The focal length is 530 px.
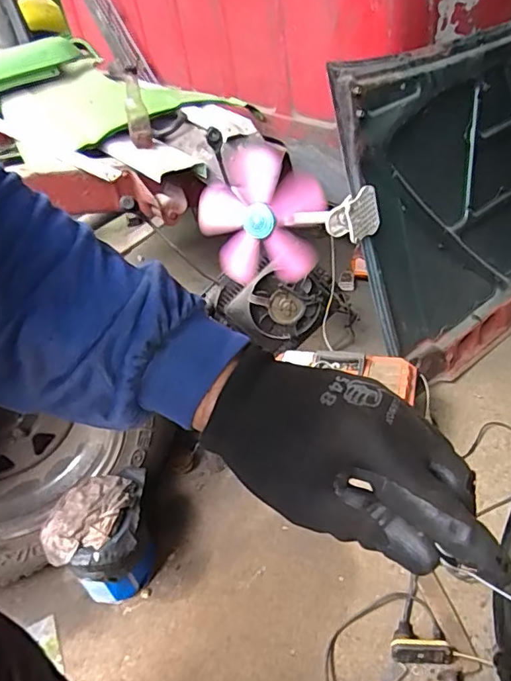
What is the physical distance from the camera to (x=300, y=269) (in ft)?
4.26

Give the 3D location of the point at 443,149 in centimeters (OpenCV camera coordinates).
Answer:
(50.7, -51.4, 139.6)

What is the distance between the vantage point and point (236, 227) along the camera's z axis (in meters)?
1.25

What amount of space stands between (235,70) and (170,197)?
502mm

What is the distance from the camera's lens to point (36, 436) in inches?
51.65

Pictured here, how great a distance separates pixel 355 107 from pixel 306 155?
0.53 meters

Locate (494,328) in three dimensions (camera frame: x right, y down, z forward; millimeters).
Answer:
(779, -39, 1649)

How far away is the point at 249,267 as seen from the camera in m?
1.46

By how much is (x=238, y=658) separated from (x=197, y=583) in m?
0.20

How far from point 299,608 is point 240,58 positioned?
1.54m

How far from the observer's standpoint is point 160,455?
56.41 inches

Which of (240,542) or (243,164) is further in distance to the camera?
(243,164)

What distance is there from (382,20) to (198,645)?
1.46 m

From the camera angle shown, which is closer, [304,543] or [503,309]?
[304,543]

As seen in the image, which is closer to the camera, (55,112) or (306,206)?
(306,206)

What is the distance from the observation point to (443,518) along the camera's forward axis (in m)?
0.24

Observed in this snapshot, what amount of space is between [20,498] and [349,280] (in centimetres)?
137.4

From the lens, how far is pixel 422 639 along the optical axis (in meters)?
0.98

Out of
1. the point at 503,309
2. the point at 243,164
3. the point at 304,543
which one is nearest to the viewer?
the point at 304,543

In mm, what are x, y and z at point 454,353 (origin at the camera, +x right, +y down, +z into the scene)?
(610, 41, 1564)

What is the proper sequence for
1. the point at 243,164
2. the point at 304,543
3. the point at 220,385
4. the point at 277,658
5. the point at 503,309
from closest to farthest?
the point at 220,385 → the point at 277,658 → the point at 304,543 → the point at 243,164 → the point at 503,309

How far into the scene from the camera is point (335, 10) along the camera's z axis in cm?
130.2

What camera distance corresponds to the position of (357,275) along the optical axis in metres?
2.08
